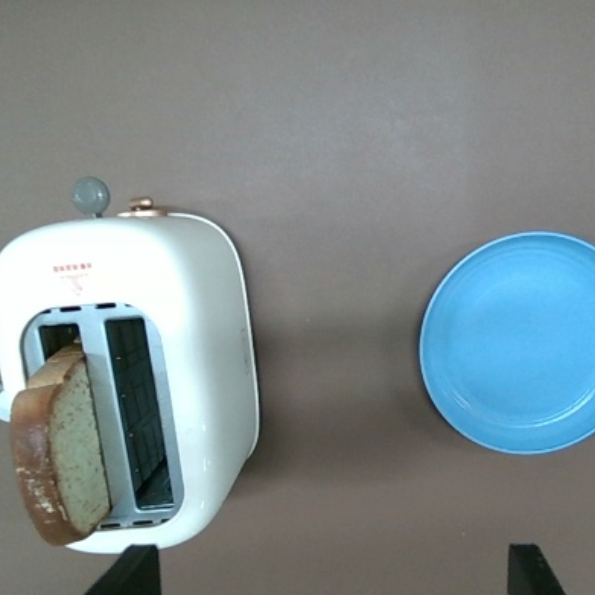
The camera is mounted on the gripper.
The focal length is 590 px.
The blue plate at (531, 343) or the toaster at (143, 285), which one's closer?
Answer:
The toaster is nearer the lens.
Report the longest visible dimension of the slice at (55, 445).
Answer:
I'd say 10 cm.
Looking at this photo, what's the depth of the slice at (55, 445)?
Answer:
Approximately 32 cm.
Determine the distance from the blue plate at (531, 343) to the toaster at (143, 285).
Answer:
Approximately 33 cm.
